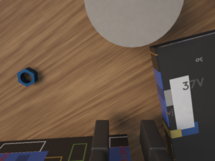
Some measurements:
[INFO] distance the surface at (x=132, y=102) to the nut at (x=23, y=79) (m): 0.091
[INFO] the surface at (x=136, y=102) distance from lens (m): 0.137
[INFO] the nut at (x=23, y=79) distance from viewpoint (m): 0.129
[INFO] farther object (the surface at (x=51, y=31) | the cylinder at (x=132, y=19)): surface at (x=51, y=31)
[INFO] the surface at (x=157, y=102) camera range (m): 0.137
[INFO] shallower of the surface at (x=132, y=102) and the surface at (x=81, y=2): surface at (x=81, y=2)
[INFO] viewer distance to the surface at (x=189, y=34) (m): 0.120
